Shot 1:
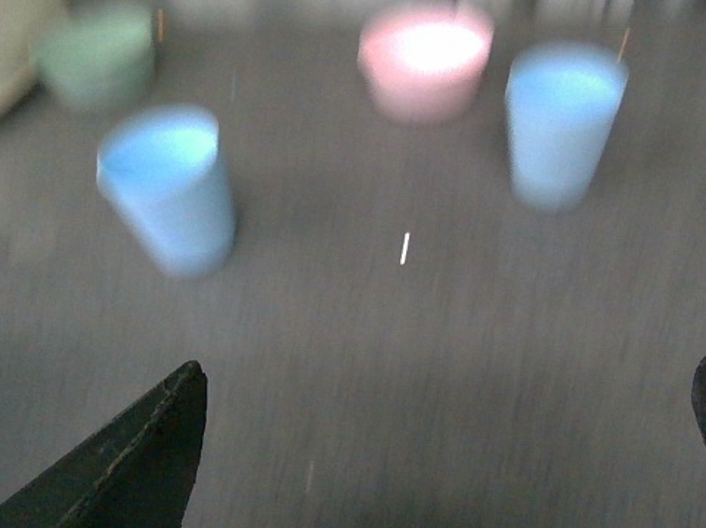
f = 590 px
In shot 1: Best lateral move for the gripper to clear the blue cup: left.
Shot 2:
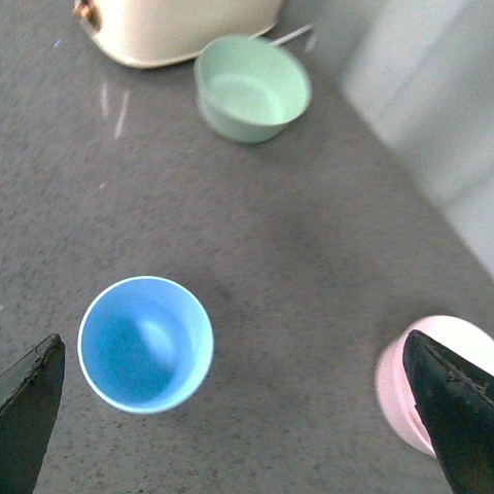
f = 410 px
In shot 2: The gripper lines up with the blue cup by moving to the left.
